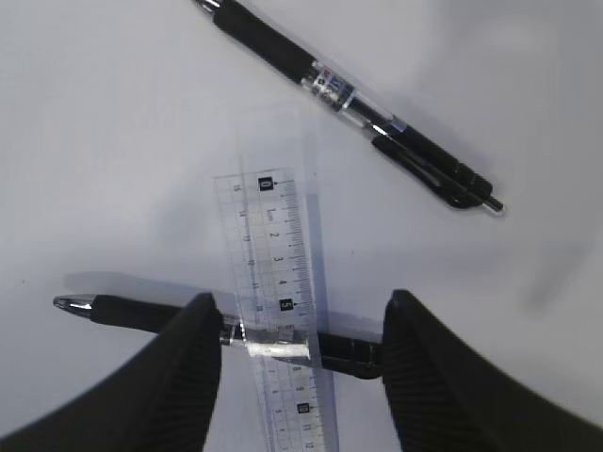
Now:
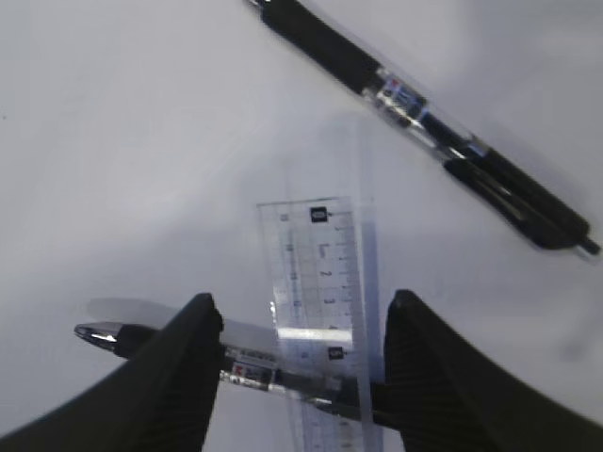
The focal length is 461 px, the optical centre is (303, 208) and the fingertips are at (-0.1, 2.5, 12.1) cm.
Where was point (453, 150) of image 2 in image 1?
[377, 128]
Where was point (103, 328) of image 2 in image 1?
[80, 298]
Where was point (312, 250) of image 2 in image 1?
[262, 215]
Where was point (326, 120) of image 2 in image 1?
[271, 107]
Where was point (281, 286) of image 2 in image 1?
[236, 248]
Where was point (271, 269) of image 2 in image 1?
[227, 234]
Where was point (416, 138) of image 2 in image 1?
[347, 120]
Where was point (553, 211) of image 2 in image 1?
[461, 175]
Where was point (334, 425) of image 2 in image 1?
[288, 371]
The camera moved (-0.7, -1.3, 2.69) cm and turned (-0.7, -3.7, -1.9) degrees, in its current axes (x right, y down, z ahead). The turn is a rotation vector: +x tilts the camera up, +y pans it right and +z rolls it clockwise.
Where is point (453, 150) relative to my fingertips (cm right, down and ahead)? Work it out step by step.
Match in image 1: (377, 128)
Lens distortion: small
Without the rotation = (377, 128) rotated by (0.7, 3.7, 1.9) degrees = (411, 124)
Parallax in x = 411 - 453 = -42 px
Pixels from centre = 411 - 303 = 108 px
Depth = (focal length * move right - pixels from centre * move ahead) / parallax = (461 * (-0.7) - 108 * 2.69) / (-42) = (-322.7 - 290.52) / (-42) = -613.22 / (-42) = 14.6 cm
Right of the camera = (x - centre x) * depth / focal length = (453 - 303) * 14.6 / 461 = 4.8 cm
Down from the camera = (y - centre y) * depth / focal length = (150 - 208) * 14.6 / 461 = -1.8 cm
From the fingertips = (right, down, depth) - fingertips = (4.8, -1.8, 14.6) - (-0.1, 2.5, 12.1) = (4.9, -4.3, 2.5) cm
Is that point where the fingertips would close? no
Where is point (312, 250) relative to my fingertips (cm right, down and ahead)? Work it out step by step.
Match in image 1: (262, 215)
Lens distortion: small
Without the rotation = (262, 215) rotated by (0.7, 3.7, 1.9) degrees = (292, 208)
Parallax in y = 208 - 250 = -42 px
Pixels from centre = 208 - 208 = 0 px
Depth = (focal length * move down - pixels from centre * move ahead) / parallax = (461 * (-1.3) - 0 * 2.69) / (-42) = (-599.3 - 0) / (-42) = -599.3 / (-42) = 14.3 cm
Right of the camera = (x - centre x) * depth / focal length = (312 - 303) * 14.3 / 461 = 0.3 cm
Down from the camera = (y - centre y) * depth / focal length = (250 - 208) * 14.3 / 461 = 1.3 cm
From the fingertips = (right, down, depth) - fingertips = (0.3, 1.3, 14.3) - (-0.1, 2.5, 12.1) = (0.4, -1.2, 2.2) cm
Is that point where the fingertips would close? no
